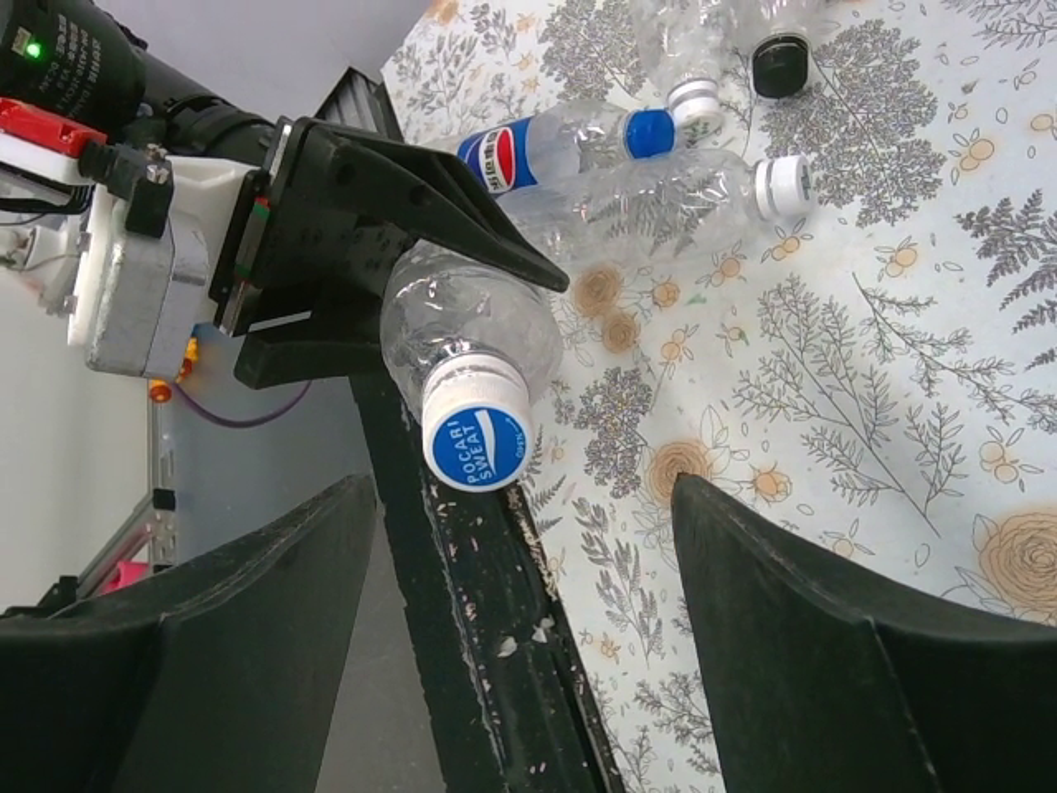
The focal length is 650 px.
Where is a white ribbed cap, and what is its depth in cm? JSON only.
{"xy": [696, 106], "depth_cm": 40.1}
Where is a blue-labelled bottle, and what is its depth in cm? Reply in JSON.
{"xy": [578, 136], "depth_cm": 43.9}
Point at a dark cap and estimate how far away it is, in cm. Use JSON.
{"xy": [783, 56], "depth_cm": 35.9}
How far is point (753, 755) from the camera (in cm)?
9.7
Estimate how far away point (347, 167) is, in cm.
21.2
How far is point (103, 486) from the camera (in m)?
1.350
